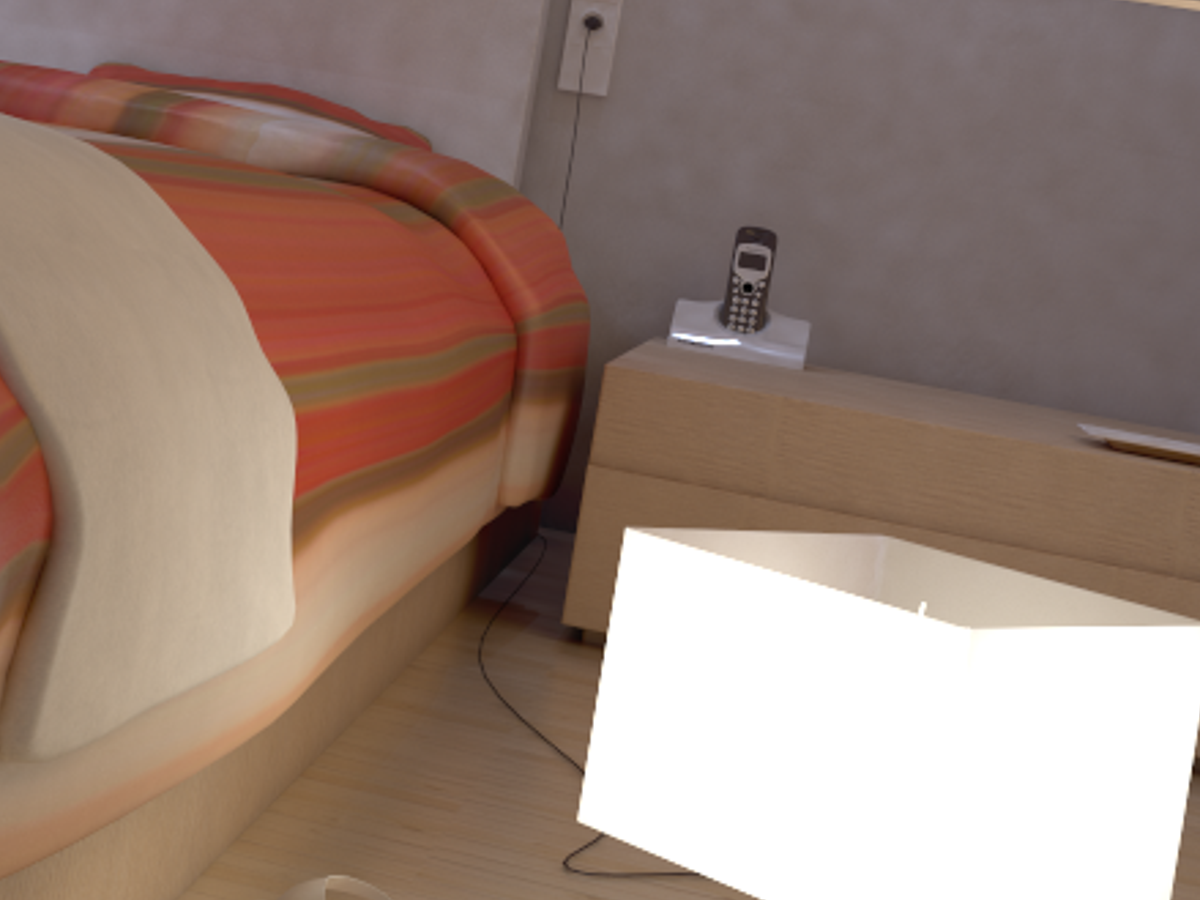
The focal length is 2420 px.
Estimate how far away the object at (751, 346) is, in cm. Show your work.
Edges: (671, 320), (808, 344)
Physical size: about 20.1 cm
Size in pixels = sqrt((808 - 671)^2 + (344 - 320)^2) = 139 px
Depth = focal length * physical size / size in pixels = 2420 * 20.1 / 139 = 349.9 cm
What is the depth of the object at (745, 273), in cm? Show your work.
Edges: (753, 225), (741, 334)
Physical size: about 15.9 cm
Size in pixels = sqrt((753 - 741)^2 + (334 - 225)^2) = 110 px
Depth = focal length * physical size / size in pixels = 2420 * 15.9 / 110 = 349.8 cm
